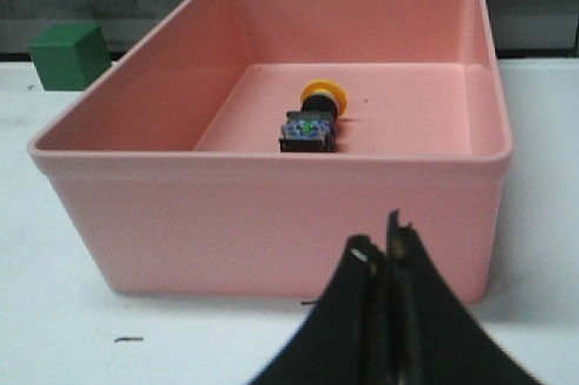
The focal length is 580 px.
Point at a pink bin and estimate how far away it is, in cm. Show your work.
Location: (181, 194)
Edges: (55, 120), (510, 131)
Apparent size = √((510 − 55)² + (131 − 120)²) = 455 px
Actual size ≈ 23.8 cm
Distance from the camera = focal length × actual size ÷ apparent size = 580 × 23.8 ÷ 455 = 30.3 cm
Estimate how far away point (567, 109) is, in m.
0.49
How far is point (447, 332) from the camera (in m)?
0.08
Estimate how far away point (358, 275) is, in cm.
9.4
